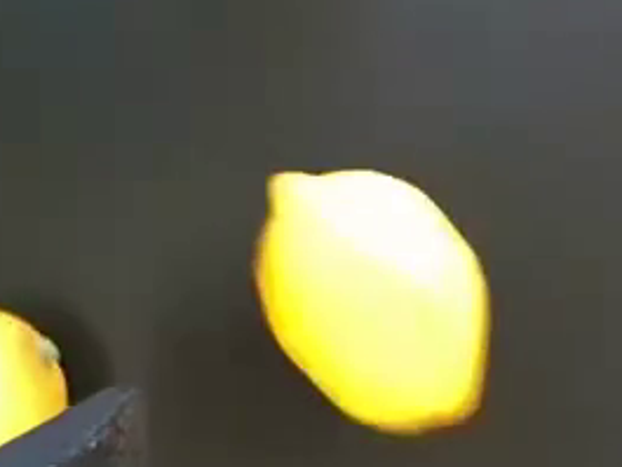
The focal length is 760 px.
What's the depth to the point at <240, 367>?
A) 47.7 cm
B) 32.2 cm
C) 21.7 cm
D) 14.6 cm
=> C
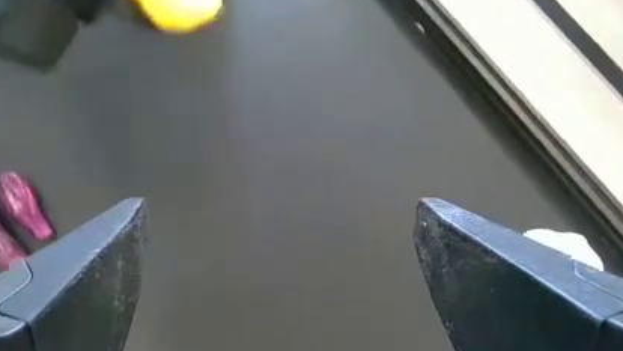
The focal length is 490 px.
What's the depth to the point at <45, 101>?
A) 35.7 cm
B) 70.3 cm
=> A
